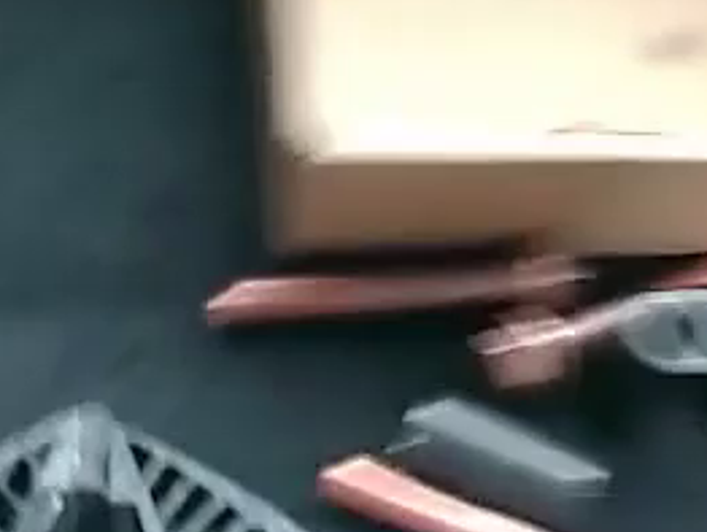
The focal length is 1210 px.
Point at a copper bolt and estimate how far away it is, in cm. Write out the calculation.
Location: (549, 282)
Edge pixels: (208, 300), (582, 279)
Size in the image = sqrt((582 - 208)**2 + (300 - 279)**2) = 375 px
Actual size ~ 8.0 cm
Distance = focal length * actual size / size in the image = 1210 * 8.0 / 375 = 25.8 cm
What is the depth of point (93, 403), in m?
0.25
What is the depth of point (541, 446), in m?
0.23
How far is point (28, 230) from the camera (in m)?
0.27
